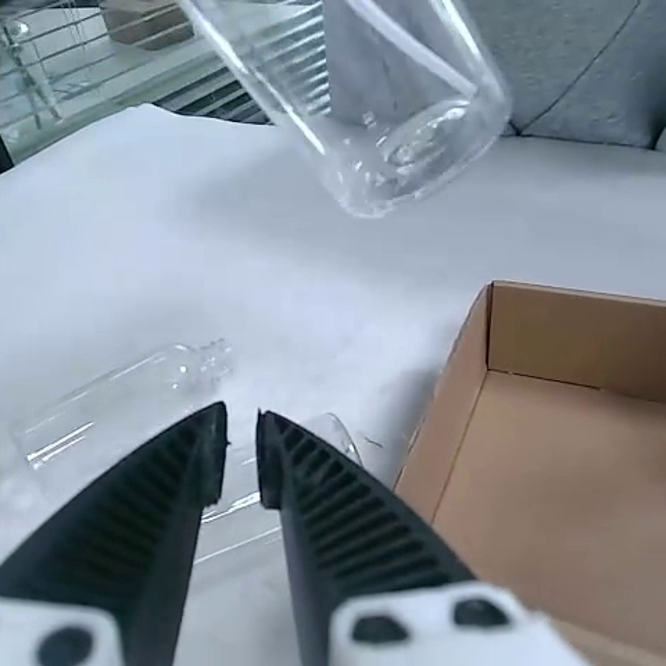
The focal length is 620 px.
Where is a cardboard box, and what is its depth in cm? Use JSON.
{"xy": [562, 458], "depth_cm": 26.0}
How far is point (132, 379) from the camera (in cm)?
35.7
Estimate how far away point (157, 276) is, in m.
0.44
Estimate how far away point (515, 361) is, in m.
0.29
